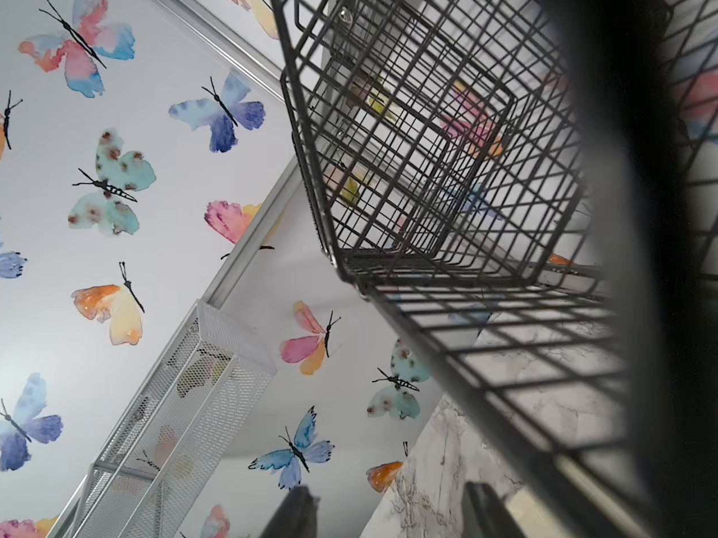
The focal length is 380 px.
### How far into the scene is the surface at column 136, row 448, counting from the camera? Tell me briefly.
Somewhere near 22.3 in.

### what depth is the surface at column 261, row 462 at
Tell me briefly.
Close to 26.8 in.

### What is the distance between the camera and the surface at column 113, row 437? Tell me briefly.
The surface at column 113, row 437 sits about 23.1 in away.

### What's the camera-distance offset of the surface at column 46, row 286 beyond the surface at column 410, row 504? Tell me briefly.
by 3.4 in

### How far is the surface at column 113, row 437 away from the surface at column 410, row 504? Tell me briefly.
Around 17.4 in, point to point.

